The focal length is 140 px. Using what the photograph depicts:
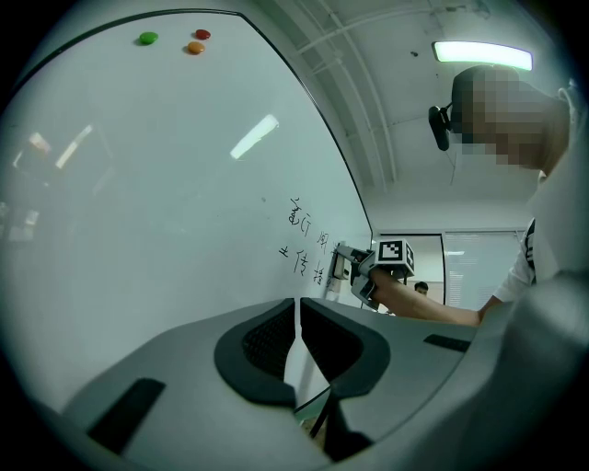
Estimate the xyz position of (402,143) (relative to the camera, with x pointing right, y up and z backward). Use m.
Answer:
(1.661, 1.396, -1.641)

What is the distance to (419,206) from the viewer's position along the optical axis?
1786 millimetres

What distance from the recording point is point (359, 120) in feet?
4.798

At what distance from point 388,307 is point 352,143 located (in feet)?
8.059

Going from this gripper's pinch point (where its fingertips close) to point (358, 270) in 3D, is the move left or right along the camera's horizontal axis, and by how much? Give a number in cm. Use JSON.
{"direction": "right", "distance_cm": 13.9}

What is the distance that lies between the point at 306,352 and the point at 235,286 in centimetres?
26.7

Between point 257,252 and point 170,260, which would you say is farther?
point 257,252

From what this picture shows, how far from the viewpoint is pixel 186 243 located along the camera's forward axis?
0.126 metres

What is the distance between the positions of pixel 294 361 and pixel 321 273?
0.214m

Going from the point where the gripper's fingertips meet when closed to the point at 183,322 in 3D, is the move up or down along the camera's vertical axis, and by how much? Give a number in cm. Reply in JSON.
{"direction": "down", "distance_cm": 4.6}

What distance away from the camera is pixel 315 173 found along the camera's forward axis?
0.331 m

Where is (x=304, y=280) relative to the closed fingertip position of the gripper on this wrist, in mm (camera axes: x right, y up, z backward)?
(8, -46, -173)

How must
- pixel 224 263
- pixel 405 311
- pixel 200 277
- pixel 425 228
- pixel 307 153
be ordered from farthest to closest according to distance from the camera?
pixel 425 228, pixel 307 153, pixel 405 311, pixel 224 263, pixel 200 277

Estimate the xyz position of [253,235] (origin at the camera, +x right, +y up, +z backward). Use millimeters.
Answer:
(-61, -4, -194)

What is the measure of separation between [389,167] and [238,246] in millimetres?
2794

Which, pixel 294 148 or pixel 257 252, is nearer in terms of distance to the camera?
pixel 257 252

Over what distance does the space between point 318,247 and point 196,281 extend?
10.26 inches

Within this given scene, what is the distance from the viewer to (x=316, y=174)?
0.333 meters

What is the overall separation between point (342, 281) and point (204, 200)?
0.455 m

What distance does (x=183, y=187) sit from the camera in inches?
4.84

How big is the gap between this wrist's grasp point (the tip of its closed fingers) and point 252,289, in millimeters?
110

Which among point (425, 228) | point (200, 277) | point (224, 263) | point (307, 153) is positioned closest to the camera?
point (200, 277)

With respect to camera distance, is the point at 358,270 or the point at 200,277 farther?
the point at 358,270

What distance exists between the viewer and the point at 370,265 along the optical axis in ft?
0.939

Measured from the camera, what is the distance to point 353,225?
56.0cm

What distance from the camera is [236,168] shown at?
172 millimetres

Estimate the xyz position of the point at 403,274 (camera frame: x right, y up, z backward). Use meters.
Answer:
(0.242, -0.094, -0.262)
